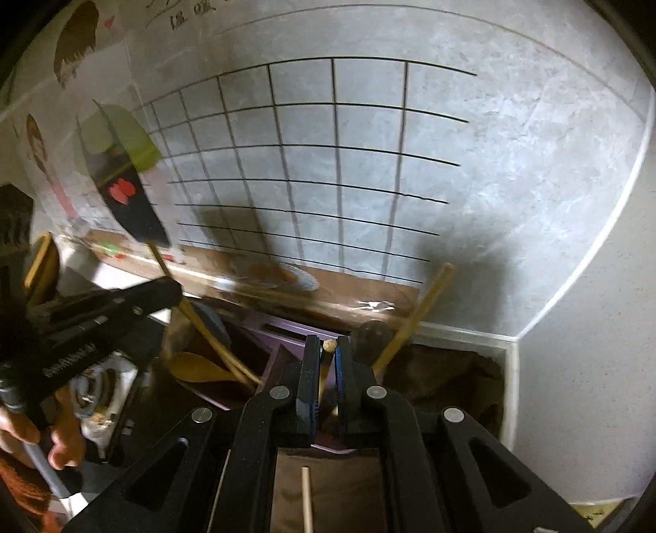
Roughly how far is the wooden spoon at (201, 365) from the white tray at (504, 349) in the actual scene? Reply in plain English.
The white tray at (504, 349) lies at a distance from the wooden spoon at (201, 365) of about 347 millimetres.
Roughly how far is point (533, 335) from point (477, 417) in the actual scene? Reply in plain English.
Point (477, 417) lies at a distance from point (533, 335) of about 111 millimetres.
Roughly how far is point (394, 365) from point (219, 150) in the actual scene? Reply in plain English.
Point (219, 150) lies at a distance from point (394, 365) of about 290 millimetres.
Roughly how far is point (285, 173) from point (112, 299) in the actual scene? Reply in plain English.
Point (112, 299) lies at a distance from point (285, 173) of about 148 millimetres.
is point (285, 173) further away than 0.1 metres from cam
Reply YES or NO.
YES
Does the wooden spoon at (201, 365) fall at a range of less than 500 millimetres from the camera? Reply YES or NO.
YES
